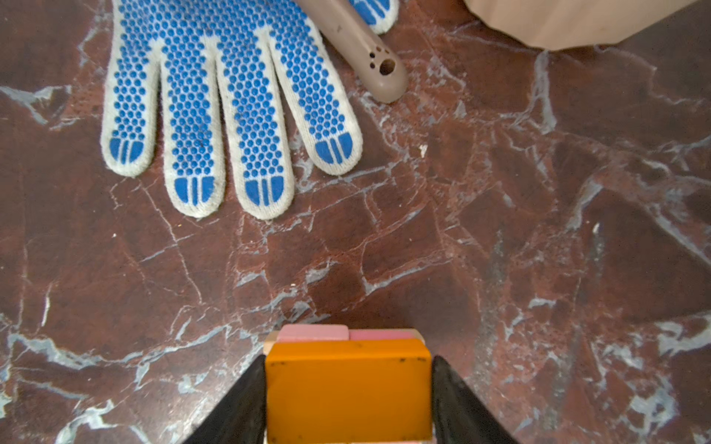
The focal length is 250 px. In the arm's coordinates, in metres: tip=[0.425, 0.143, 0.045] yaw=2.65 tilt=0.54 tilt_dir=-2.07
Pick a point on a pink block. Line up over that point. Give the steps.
Pink block: at (294, 332)
Where the gripper would land: (343, 367)
Offset right in the picture ≈ -0.020 m
Offset up in the picture ≈ 0.008 m
Picture right, in the arm's axes = (cos(yaw), sin(yaw)) = (cos(2.65), sin(2.65)) = (-0.882, 0.472)
Picture up, in the arm's axes = (-sin(yaw), cos(yaw)) = (-0.472, -0.882)
Move = offset right * picture right + offset up * picture up = -0.020 * (-0.882, 0.472) + 0.008 * (-0.472, -0.882) = (0.014, -0.016) m
Goal = tip + move = (0.425, 0.143) + (0.014, -0.016) = (0.439, 0.127) m
Length of the move = sqrt(0.014^2 + (-0.016)^2) = 0.021 m
Lined up already (within 0.02 m)? 0.021 >= 0.02, so no
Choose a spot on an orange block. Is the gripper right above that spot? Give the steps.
Orange block: at (346, 390)
Where the gripper would land: (343, 367)
Offset right in the picture ≈ 0.001 m
Offset up in the picture ≈ -0.004 m
Picture right, in the arm's axes = (cos(yaw), sin(yaw)) = (cos(2.65), sin(2.65)) = (-0.882, 0.472)
Picture up, in the arm's axes = (-sin(yaw), cos(yaw)) = (-0.472, -0.882)
Move = offset right * picture right + offset up * picture up = 0.001 * (-0.882, 0.472) + (-0.004) * (-0.472, -0.882) = (0.001, 0.004) m
Goal = tip + move = (0.425, 0.143) + (0.001, 0.004) = (0.426, 0.147) m
Length of the move = sqrt(0.001^2 + 0.004^2) = 0.004 m
Lined up (within 0.02 m)? 0.004 < 0.02, so yes
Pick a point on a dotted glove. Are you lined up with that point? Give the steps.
Dotted glove: at (211, 48)
Where the gripper would land: (343, 367)
Offset right in the picture ≈ -0.067 m
Offset up in the picture ≈ 0.136 m
Picture right, in the arm's axes = (cos(yaw), sin(yaw)) = (cos(2.65), sin(2.65)) = (-0.882, 0.472)
Picture up, in the arm's axes = (-sin(yaw), cos(yaw)) = (-0.472, -0.882)
Move = offset right * picture right + offset up * picture up = -0.067 * (-0.882, 0.472) + 0.136 * (-0.472, -0.882) = (-0.005, -0.152) m
Goal = tip + move = (0.425, 0.143) + (-0.005, -0.152) = (0.420, -0.009) m
Length of the move = sqrt((-0.005)^2 + (-0.152)^2) = 0.152 m
Lined up (within 0.02 m)? 0.152 >= 0.02, so no
